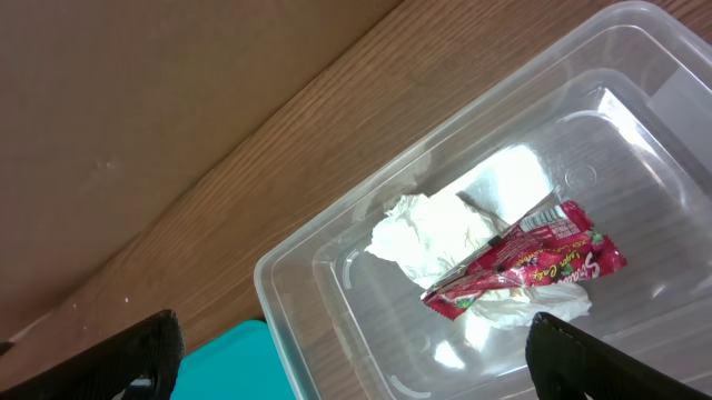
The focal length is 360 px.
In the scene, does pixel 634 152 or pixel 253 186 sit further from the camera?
pixel 253 186

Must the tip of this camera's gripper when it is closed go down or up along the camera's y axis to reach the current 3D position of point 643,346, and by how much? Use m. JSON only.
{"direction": "down", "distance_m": 0.071}

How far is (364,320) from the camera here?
36.1 cm

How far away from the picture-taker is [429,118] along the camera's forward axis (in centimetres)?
34.7

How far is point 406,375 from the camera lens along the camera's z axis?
1.107 ft

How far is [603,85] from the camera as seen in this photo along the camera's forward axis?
27.3cm

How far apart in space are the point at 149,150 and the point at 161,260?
0.203 meters

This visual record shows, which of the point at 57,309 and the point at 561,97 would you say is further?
the point at 57,309

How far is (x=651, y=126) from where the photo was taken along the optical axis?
0.843 ft

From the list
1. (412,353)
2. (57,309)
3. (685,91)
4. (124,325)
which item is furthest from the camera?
(57,309)

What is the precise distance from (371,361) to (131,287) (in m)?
0.424

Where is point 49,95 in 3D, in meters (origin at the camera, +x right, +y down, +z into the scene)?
(-0.246, -0.084, 0.290)

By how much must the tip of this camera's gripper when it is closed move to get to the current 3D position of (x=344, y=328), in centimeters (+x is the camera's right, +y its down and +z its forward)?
(-0.8, 9.8, 27.4)

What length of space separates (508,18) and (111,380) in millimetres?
366

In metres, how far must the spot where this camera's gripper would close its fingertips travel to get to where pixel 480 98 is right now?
0.186

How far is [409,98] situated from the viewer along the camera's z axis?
14.08 inches

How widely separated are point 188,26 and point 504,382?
391 millimetres

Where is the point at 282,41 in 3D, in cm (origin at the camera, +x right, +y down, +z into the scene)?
(-6.8, -15.1, 34.5)

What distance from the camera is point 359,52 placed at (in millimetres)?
389

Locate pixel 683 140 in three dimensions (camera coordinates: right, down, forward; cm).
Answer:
(22.3, -3.9, 24.1)

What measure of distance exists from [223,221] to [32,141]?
20.9 cm

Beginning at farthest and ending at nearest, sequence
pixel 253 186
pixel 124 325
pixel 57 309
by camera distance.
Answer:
pixel 57 309 > pixel 124 325 > pixel 253 186

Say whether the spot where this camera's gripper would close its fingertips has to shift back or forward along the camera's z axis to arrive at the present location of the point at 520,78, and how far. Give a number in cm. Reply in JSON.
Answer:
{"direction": "forward", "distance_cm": 12.6}

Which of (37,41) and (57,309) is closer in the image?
(37,41)

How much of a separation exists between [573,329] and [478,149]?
0.802ft

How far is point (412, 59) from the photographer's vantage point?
0.359 meters

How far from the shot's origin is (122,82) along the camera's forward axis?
310mm
